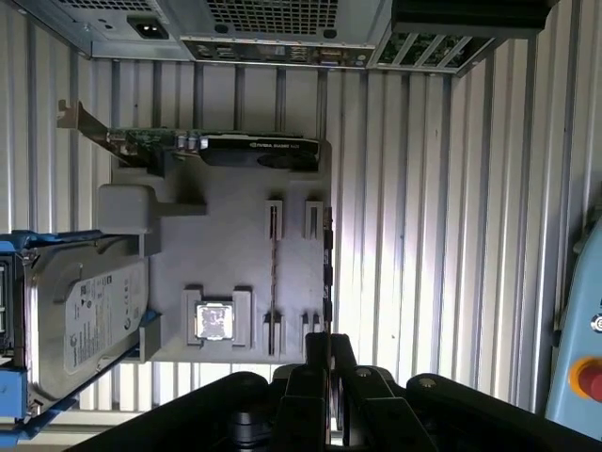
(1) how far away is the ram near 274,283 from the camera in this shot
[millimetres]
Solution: around 351 mm
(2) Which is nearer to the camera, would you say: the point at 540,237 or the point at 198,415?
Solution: the point at 198,415
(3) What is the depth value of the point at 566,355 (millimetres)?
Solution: around 334 mm
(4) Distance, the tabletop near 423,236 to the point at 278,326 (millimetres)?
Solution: around 162 mm
